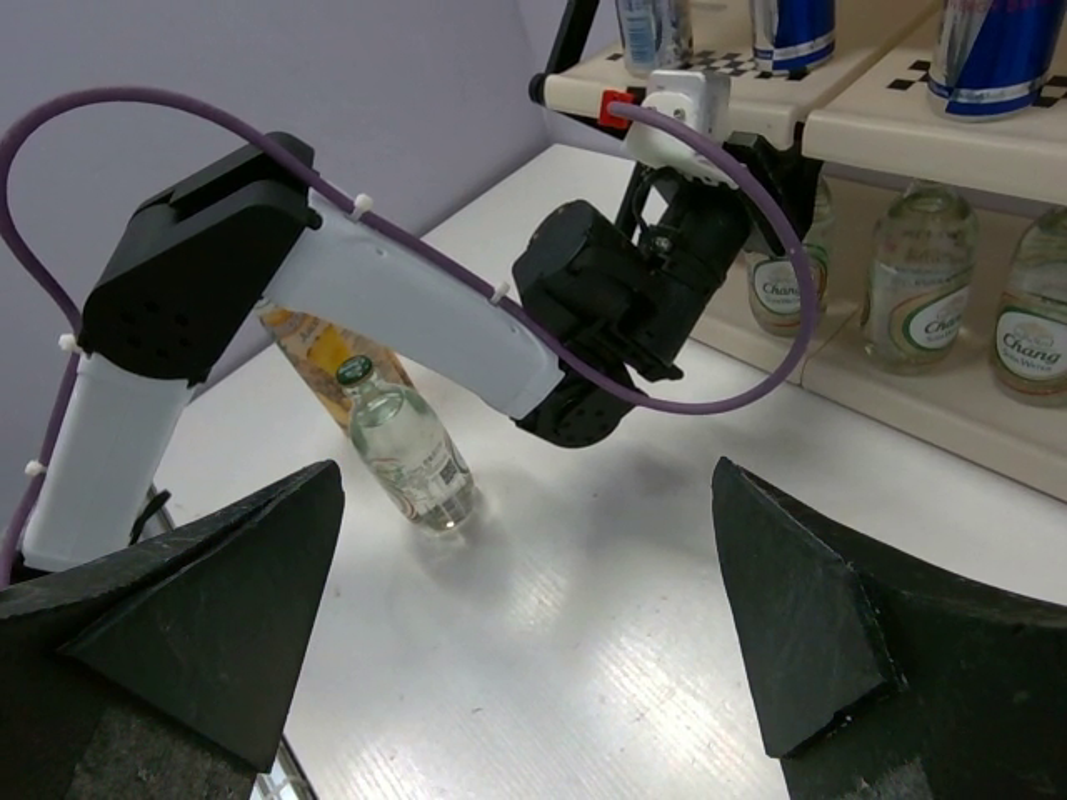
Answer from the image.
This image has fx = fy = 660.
> Does the bottle @ (x=397, y=434) measure wider than 3 cm across?
yes
